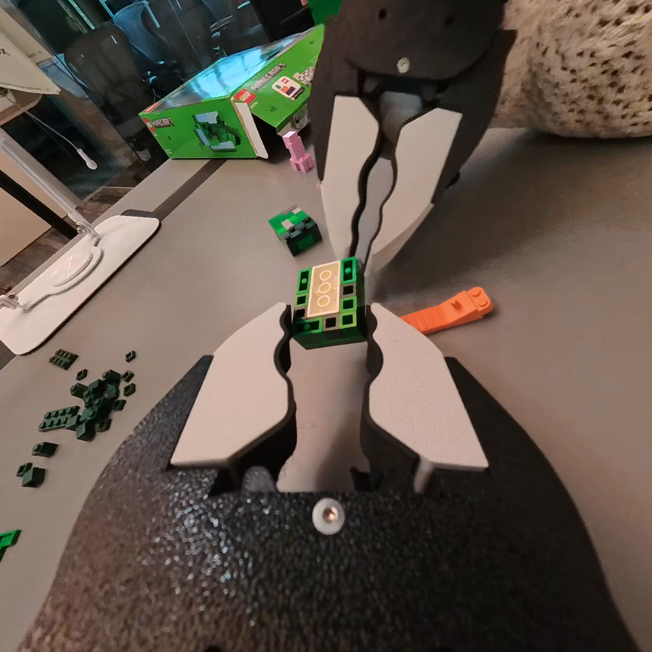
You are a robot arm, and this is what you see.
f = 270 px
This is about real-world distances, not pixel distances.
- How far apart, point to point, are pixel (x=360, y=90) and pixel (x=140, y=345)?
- ~258 mm
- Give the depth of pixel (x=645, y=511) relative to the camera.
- ~103 mm
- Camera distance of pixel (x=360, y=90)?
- ~146 mm
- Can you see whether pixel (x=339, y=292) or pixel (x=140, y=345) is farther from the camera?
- Pixel (x=140, y=345)
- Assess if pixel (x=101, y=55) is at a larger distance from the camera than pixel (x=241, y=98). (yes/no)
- Yes
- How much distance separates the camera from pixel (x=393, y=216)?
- ~155 mm
